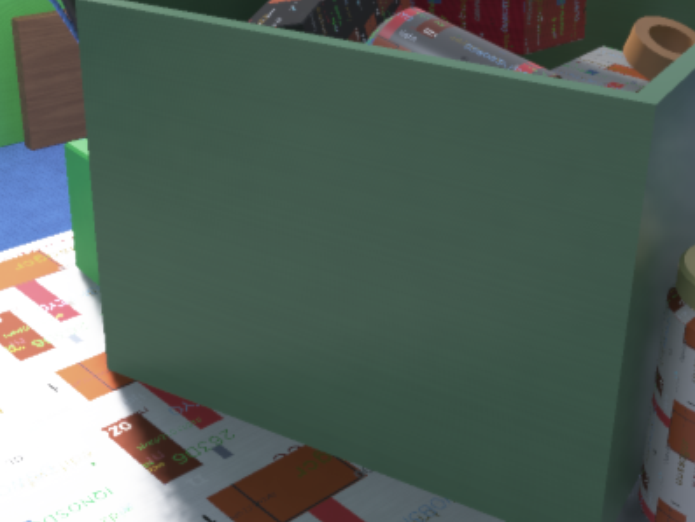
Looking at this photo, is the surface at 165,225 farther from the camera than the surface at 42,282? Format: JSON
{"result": false}
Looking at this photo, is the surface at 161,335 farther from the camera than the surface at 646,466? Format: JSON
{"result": true}
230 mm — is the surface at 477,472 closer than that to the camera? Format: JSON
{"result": false}
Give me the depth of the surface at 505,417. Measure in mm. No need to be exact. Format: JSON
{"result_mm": 498}
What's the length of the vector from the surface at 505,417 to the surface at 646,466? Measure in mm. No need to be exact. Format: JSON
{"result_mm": 76}
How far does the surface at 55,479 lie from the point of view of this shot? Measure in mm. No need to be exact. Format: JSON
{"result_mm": 549}
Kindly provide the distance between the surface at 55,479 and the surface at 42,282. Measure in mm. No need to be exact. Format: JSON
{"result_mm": 214}
